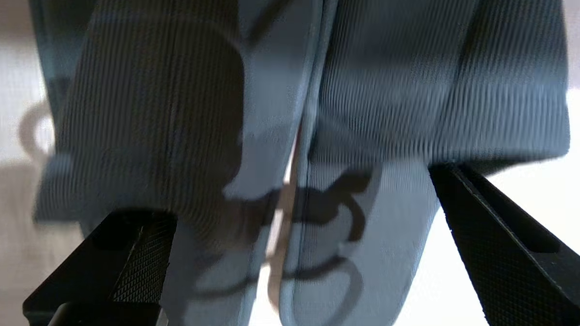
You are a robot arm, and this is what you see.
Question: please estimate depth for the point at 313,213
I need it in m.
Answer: roughly 0.143 m

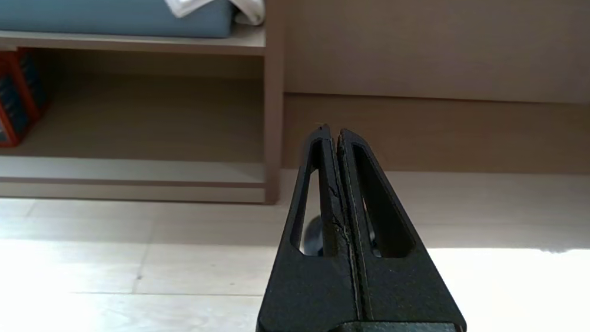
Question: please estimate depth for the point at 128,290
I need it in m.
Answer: roughly 0.794 m

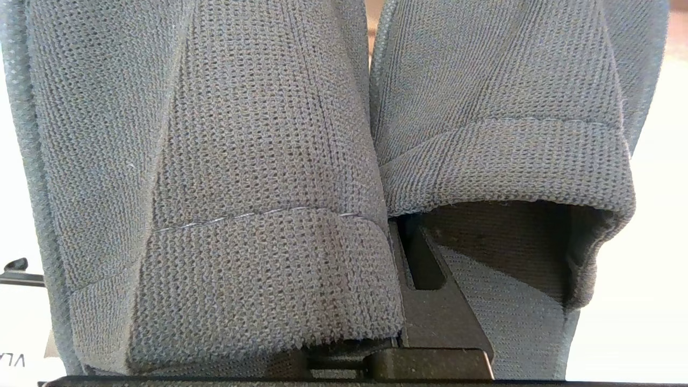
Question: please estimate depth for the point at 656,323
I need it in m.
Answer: roughly 0.615 m

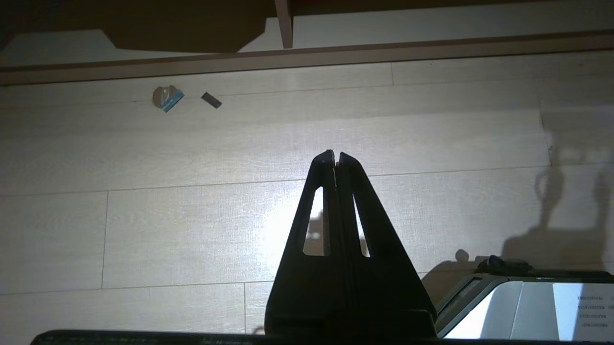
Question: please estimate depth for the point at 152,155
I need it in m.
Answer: roughly 0.662 m

